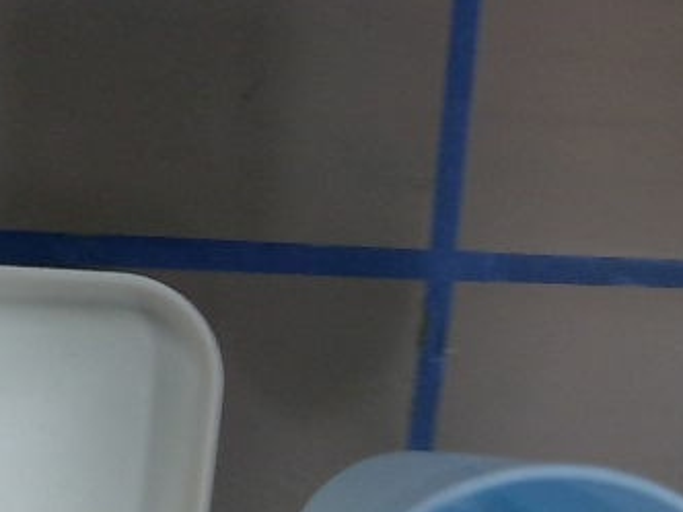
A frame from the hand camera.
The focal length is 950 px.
I want to know how far the spot at pixel (301, 416) is from the spot at pixel (408, 181). Give it in cm. -> 8.5 cm
Estimate how far from the lens the spot at pixel (301, 416) is. Give it in cm. -> 31.4 cm
What is the depth value of the spot at pixel (398, 379)? Give it in cm. -> 32.6 cm
Could you work out the distance between the spot at pixel (628, 233) and the spot at pixel (638, 229)? Give it in cm. -> 0.4 cm
